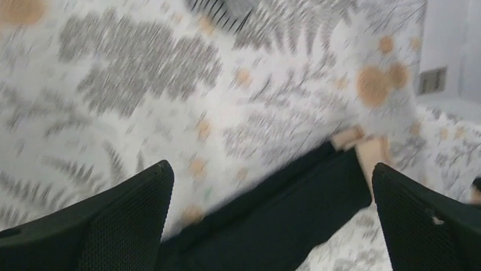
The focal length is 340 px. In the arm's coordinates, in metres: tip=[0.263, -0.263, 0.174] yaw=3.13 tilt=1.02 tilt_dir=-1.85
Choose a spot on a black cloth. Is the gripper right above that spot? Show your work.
Black cloth: pixel (233, 256)
Where the gripper would land: (198, 162)
Offset right in the image ≈ 0.027 m
Offset up in the image ≈ -0.078 m
Image right, in the arm's axes = (cos(yaw), sin(yaw)) = (cos(3.13), sin(3.13)) = (-1.000, 0.012)
Image up, in the arm's axes = (-sin(yaw), cos(yaw)) = (-0.012, -1.000)
Move = offset right × image right + offset up × image up = 0.027 × (-1.000, 0.012) + (-0.078) × (-0.012, -1.000) = (-0.026, 0.078) m
Target = tip + move = (0.263, -0.263) + (-0.026, 0.078) = (0.237, -0.185) m
Distance to move = √((-0.026)² + 0.078²) = 0.082 m
Lined up (within 0.02 m)? 0.082 ≥ 0.02, so no
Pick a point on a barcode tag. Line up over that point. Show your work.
Barcode tag: pixel (431, 78)
Where the gripper would land: (198, 162)
Offset right in the image ≈ 0.260 m
Offset up in the image ≈ 0.096 m
Image right, in the arm's axes = (cos(yaw), sin(yaw)) = (cos(3.13), sin(3.13)) = (-1.000, 0.012)
Image up, in the arm's axes = (-sin(yaw), cos(yaw)) = (-0.012, -1.000)
Move = offset right × image right + offset up × image up = 0.260 × (-1.000, 0.012) + 0.096 × (-0.012, -1.000) = (-0.261, -0.093) m
Target = tip + move = (0.263, -0.263) + (-0.261, -0.093) = (0.002, -0.356) m
Distance to move = √((-0.261)² + (-0.093)²) = 0.277 m
Lined up already (within 0.02 m)? 0.277 ≥ 0.02, so no
